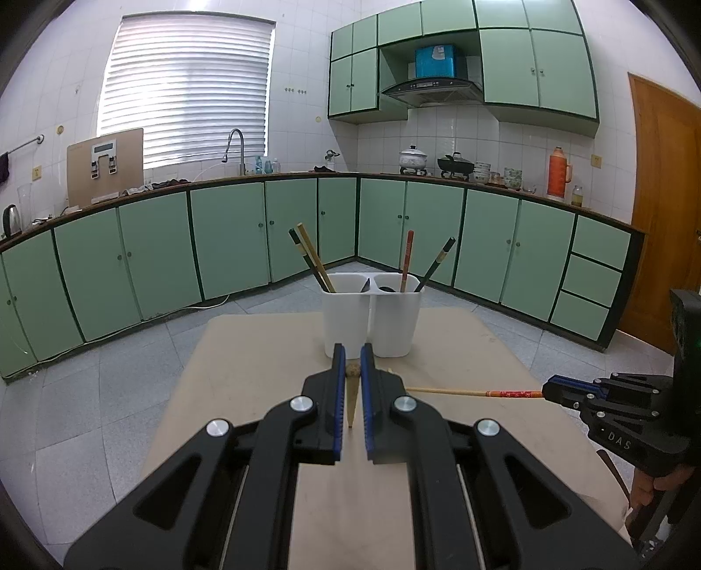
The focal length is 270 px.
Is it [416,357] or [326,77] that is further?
[326,77]

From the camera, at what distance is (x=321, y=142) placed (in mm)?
2369

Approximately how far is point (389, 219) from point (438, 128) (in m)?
0.998

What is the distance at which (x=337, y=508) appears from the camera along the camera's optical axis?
19.9cm

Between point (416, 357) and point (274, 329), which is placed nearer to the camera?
point (416, 357)

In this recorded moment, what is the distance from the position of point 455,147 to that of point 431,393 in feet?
7.345

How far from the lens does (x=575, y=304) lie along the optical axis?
1198 millimetres

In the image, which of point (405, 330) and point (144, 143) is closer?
point (405, 330)

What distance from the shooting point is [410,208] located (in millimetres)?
1877

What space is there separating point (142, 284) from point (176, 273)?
228 millimetres

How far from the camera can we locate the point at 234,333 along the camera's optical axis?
47.6 centimetres

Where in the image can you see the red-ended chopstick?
[472,391]

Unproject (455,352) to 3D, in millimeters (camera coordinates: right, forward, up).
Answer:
(182, 440, -114)

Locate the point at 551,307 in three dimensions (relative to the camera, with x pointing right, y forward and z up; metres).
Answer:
(1.221, 1.319, -0.120)

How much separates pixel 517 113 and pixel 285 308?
2019 mm

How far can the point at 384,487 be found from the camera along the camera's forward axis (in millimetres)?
223

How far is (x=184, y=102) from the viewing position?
1.358 m

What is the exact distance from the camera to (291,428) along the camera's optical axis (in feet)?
0.228
